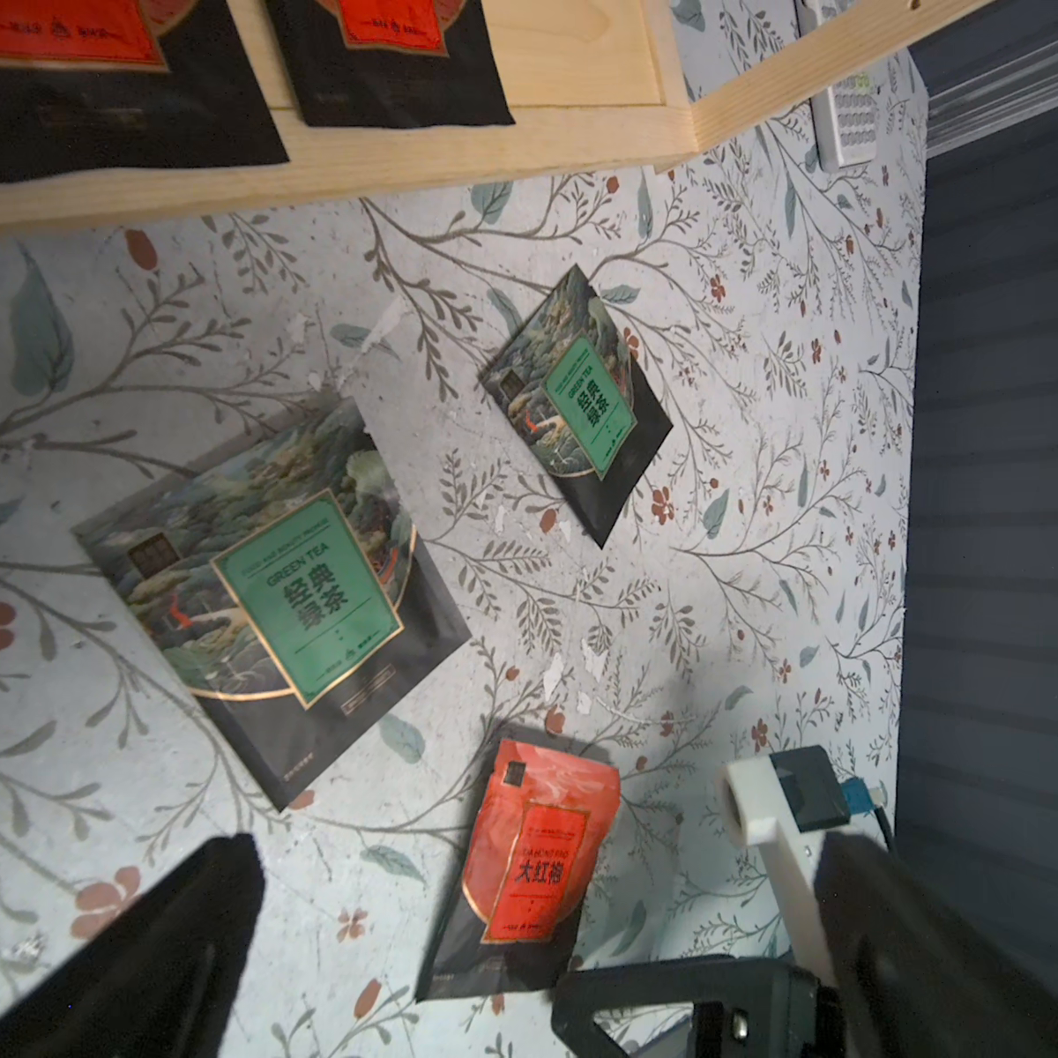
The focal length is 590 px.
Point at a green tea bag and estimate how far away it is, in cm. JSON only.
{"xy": [280, 585], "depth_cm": 17.1}
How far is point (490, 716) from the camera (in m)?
0.23
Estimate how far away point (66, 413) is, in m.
0.14
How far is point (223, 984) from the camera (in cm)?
8.6
